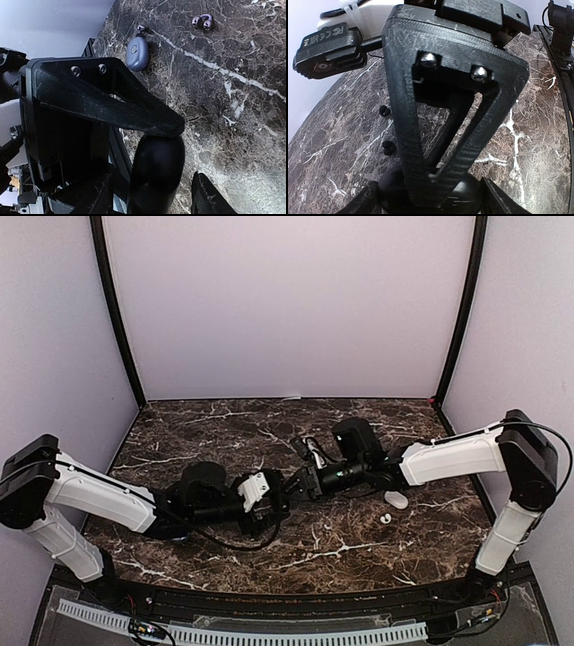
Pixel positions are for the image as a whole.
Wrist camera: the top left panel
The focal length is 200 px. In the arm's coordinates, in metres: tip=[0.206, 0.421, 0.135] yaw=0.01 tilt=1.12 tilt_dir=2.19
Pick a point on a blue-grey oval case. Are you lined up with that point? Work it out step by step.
Blue-grey oval case: pixel (138, 53)
Going straight down, the gripper lands at: (152, 183)
Error right in the picture: about -0.156 m
Error up in the picture: about 0.181 m
Picture right, in the arm's axes = (cos(yaw), sin(yaw)) = (cos(0.01), sin(0.01)) = (1.000, 0.010)
Picture up, in the arm's axes = (-sin(yaw), cos(yaw)) = (-0.010, 1.000)
Move = error right * picture right + error up * picture up = -0.156 * (1.000, 0.010) + 0.181 * (-0.010, 1.000) = (-0.158, 0.179) m
Goal = tip + move = (0.206, 0.421) + (-0.158, 0.179) = (0.048, 0.600) m
Distance to move = sqrt((-0.158)^2 + 0.179^2) = 0.239 m
Lined up (within 0.02 m)? 0.239 >= 0.02, so no
